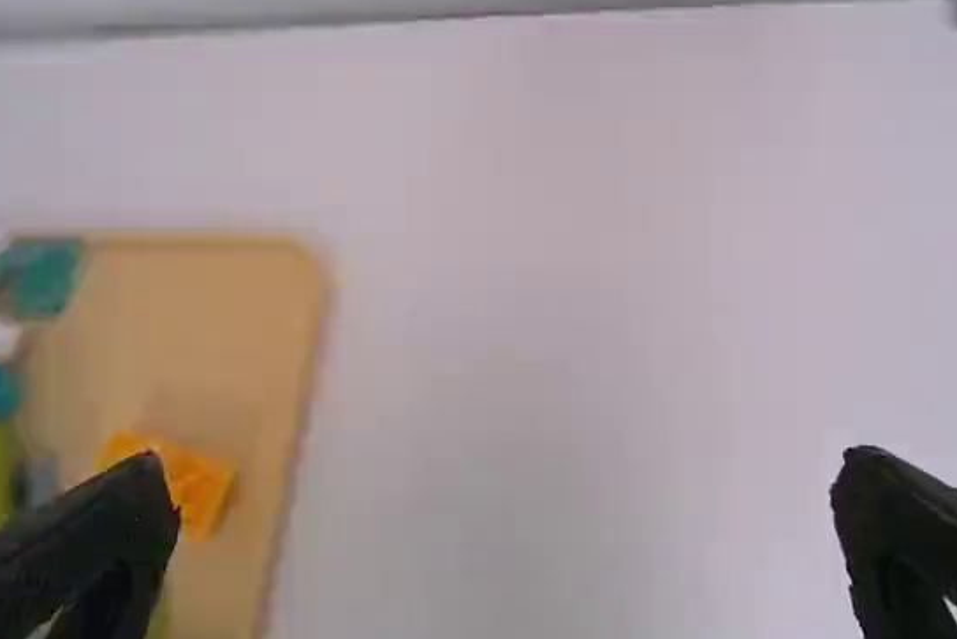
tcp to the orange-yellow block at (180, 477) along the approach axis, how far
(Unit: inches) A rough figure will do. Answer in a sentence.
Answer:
Looking down the gripper's axis, the fingertips are behind the orange-yellow block at (180, 477) by 6 inches.
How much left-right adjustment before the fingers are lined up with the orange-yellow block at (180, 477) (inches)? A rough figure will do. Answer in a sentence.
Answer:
The TCP must translate sideways to align with the orange-yellow block at (180, 477), by 6 inches left.
